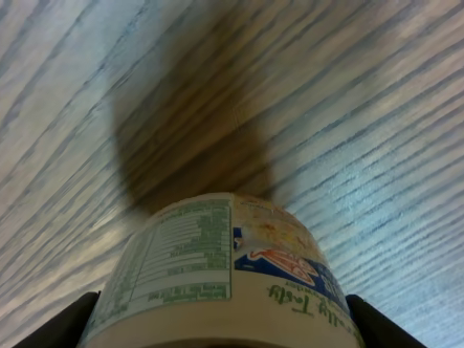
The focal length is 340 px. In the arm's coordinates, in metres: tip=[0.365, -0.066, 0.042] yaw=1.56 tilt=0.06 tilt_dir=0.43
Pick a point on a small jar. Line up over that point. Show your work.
Small jar: at (210, 261)
Where the gripper would land: (223, 218)
Error right in the image ~ -0.003 m
Error up in the image ~ 0.028 m (as if seen from straight overhead; perspective puts the point's pixel below the landing spot)
Image right, in the arm's axes = (cos(yaw), sin(yaw)) = (cos(1.56), sin(1.56)) = (0.011, 1.000)
Image up, in the arm's axes = (-sin(yaw), cos(yaw)) = (-1.000, 0.011)
Move = error right * image right + error up * image up = -0.003 * (0.011, 1.000) + 0.028 * (-1.000, 0.011) = (-0.028, -0.003) m
Target = tip + move = (0.365, -0.066) + (-0.028, -0.003) = (0.337, -0.069) m
Length of the move = sqrt((-0.028)**2 + (-0.003)**2) = 0.028 m
Lined up before the move (within 0.02 m)? 0.028 >= 0.02, so no
